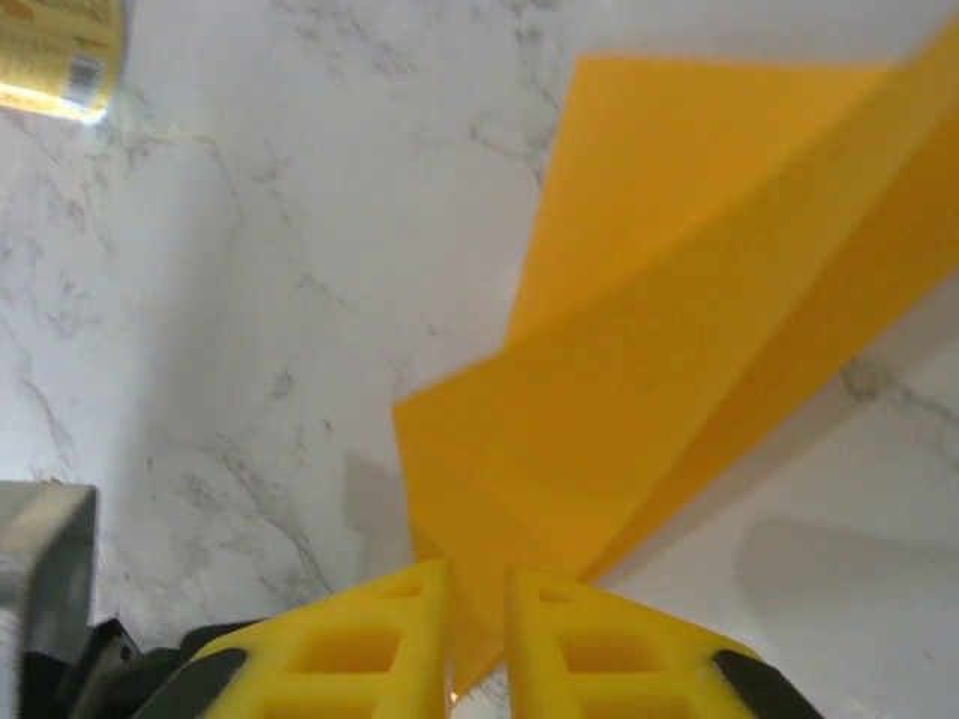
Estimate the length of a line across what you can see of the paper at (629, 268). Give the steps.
Physical span ≈ 7.0 cm
Edge pixels: (548, 175), (769, 428)
Span in pixels = sqrt((769 - 548)^2 + (428 - 175)^2) = 336 px
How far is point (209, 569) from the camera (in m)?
0.25
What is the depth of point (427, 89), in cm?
15.3
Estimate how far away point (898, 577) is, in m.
0.10
